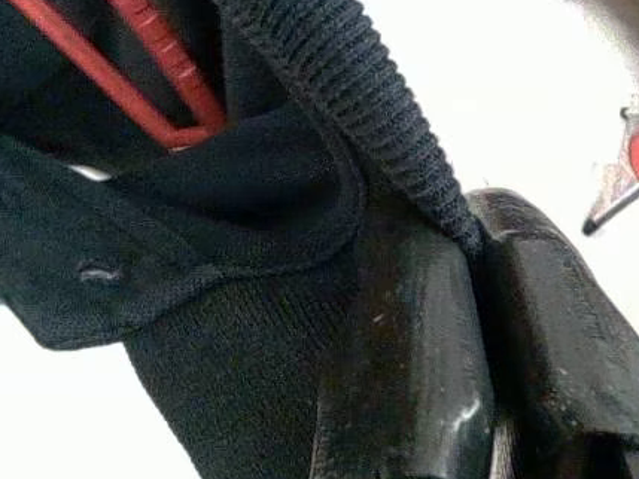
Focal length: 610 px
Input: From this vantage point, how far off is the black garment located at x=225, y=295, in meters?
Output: Estimated at 0.109 m.
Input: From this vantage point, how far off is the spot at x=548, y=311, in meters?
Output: Estimated at 0.061 m.
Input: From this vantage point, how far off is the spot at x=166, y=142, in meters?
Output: Estimated at 0.144 m.
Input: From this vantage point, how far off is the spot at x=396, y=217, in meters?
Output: Estimated at 0.073 m.
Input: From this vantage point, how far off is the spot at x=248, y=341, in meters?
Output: Estimated at 0.103 m.
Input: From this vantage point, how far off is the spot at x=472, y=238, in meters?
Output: Estimated at 0.071 m.
